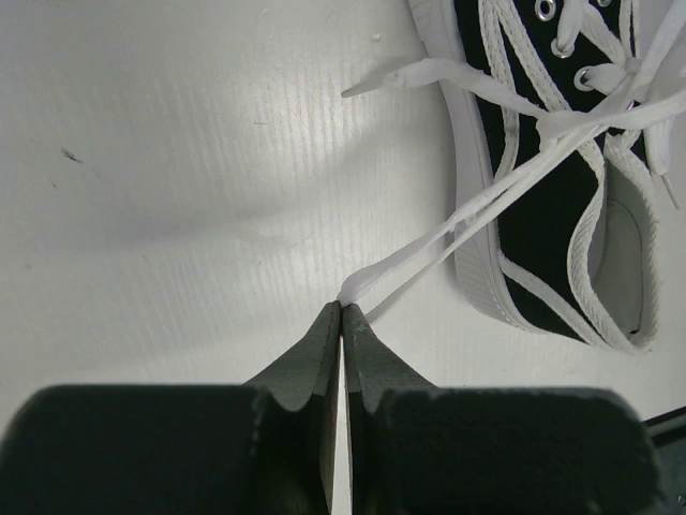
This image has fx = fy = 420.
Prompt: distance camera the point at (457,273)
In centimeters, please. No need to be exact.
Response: Roughly 23 centimeters

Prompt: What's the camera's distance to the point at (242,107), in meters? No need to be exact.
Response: Roughly 0.18 meters

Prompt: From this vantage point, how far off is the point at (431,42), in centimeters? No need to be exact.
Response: Roughly 17 centimeters

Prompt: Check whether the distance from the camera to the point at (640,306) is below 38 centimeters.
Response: Yes

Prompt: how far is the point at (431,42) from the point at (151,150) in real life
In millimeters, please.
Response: Roughly 124 millimeters

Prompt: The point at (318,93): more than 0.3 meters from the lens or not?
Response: No

